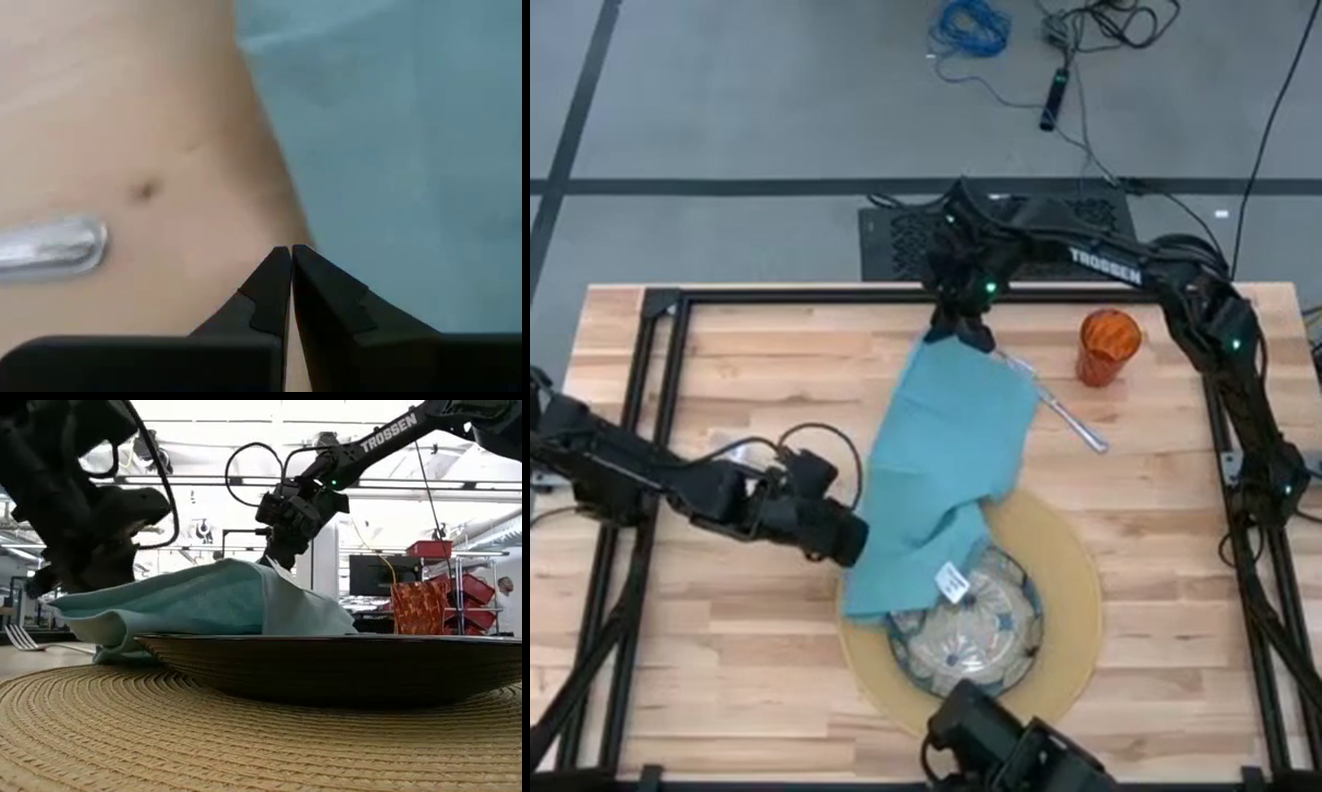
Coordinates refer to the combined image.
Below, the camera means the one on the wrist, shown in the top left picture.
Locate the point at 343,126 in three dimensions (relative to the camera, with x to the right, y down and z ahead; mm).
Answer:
(32, -27, 139)

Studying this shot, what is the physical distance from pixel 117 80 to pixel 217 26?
5.3cm

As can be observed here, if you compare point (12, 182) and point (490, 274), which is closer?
point (12, 182)

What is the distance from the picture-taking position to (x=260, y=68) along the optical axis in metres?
0.129

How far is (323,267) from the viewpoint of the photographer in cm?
8.7

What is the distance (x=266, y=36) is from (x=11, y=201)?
10.9 cm

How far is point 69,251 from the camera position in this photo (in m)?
0.126

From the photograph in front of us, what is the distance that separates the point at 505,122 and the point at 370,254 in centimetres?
8.1

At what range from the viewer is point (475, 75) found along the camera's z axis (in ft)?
0.478

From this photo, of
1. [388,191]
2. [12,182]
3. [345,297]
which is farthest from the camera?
[388,191]

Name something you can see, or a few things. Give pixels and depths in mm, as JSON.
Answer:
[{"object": "silver utensil handle", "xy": [11, 253], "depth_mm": 120}]

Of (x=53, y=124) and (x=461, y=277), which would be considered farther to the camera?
(x=461, y=277)

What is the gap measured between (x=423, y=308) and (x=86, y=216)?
145mm

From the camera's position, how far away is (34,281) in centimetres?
12.1

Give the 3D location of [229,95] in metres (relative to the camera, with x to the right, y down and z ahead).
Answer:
(-0.014, -0.045, 0.158)

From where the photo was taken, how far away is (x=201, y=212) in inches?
5.65

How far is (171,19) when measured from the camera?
157mm

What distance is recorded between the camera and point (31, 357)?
34 millimetres
